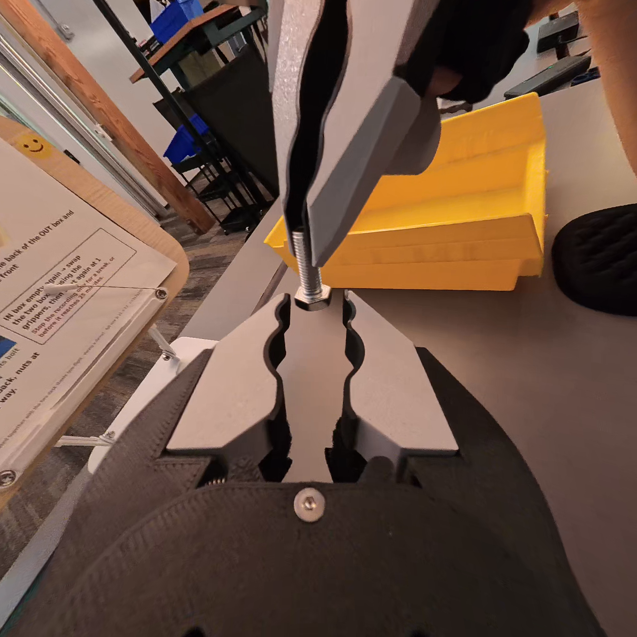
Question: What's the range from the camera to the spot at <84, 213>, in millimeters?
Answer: It's roughly 281 mm from the lens.

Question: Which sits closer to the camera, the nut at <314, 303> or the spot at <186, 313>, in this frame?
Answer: The nearer one is the nut at <314, 303>.

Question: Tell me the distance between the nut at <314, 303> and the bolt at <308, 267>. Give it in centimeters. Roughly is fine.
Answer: Roughly 2 cm.

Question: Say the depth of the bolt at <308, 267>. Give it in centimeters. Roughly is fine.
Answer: The bolt at <308, 267> sits about 12 cm away.

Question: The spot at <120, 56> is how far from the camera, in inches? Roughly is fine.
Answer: That's 150 in.

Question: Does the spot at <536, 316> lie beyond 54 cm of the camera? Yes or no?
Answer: no

